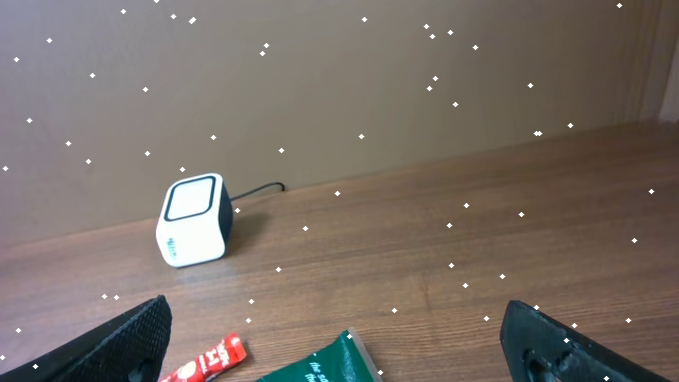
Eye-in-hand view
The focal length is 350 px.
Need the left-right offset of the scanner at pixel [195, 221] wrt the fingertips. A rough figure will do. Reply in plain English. Best guess: 8 inches left.
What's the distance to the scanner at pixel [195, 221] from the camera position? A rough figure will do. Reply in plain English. Roughly 18 inches.
